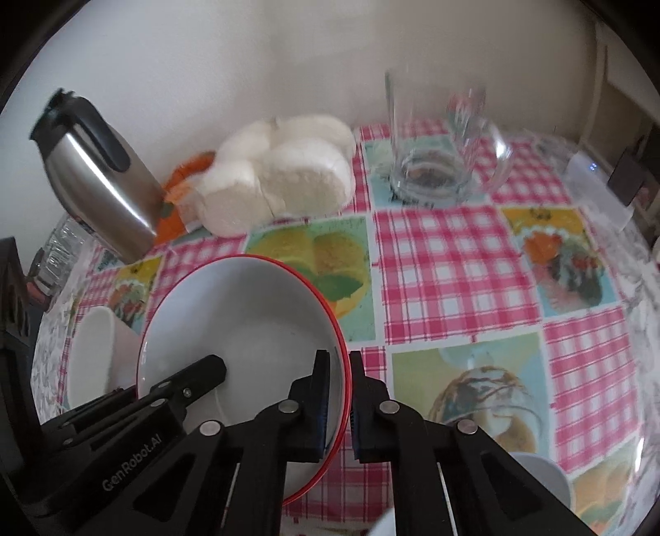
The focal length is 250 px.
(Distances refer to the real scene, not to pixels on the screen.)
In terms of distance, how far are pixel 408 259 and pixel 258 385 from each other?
0.141 metres

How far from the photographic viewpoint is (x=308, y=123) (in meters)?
0.194

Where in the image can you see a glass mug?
(437, 140)

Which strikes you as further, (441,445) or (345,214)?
(345,214)

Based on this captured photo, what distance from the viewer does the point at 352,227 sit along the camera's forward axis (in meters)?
0.216

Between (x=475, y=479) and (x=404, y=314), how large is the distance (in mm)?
132

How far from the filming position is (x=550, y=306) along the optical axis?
14.5 centimetres

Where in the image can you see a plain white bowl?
(91,355)

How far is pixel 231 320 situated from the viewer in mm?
145

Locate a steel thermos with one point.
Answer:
(99, 177)

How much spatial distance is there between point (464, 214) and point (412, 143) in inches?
3.14

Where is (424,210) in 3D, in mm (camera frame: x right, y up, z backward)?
(81, 73, -212)

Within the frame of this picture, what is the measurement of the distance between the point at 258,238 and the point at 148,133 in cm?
34.6

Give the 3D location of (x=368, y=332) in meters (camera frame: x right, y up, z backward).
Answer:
(0.024, -0.028, -0.171)

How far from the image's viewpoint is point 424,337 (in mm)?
161

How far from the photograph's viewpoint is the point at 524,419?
118 mm

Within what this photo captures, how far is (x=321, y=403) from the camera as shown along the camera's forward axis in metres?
0.081

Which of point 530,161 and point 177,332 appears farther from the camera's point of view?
point 530,161

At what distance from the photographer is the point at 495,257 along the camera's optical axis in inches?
6.90

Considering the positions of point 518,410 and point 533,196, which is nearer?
point 518,410
